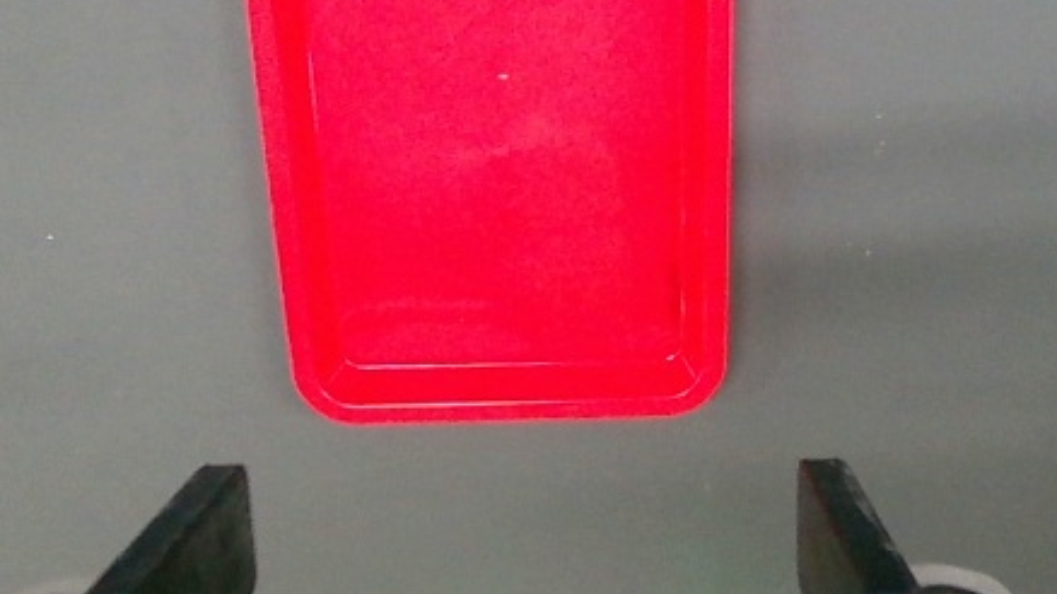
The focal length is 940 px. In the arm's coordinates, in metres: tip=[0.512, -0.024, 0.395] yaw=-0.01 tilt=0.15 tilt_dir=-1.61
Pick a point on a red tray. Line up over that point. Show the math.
Red tray: pixel (493, 138)
Where the gripper would land: (572, 113)
Offset right in the picture ≈ -0.047 m
Offset up in the picture ≈ -0.014 m
Picture right, in the arm's axes = (cos(yaw), sin(yaw)) = (cos(-0.01), sin(-0.01)) = (1.000, -0.010)
Picture up, in the arm's axes = (-sin(yaw), cos(yaw)) = (0.010, 1.000)
Move = offset right × picture right + offset up × picture up = -0.047 × (1.000, -0.010) + (-0.014) × (0.010, 1.000) = (-0.047, -0.014) m
Goal = tip + move = (0.512, -0.024) + (-0.047, -0.014) = (0.465, -0.038) m
Length of the move = √((-0.047)² + (-0.014)²) = 0.049 m
Lined up before moving (within 0.02 m)? 0.049 ≥ 0.02, so no
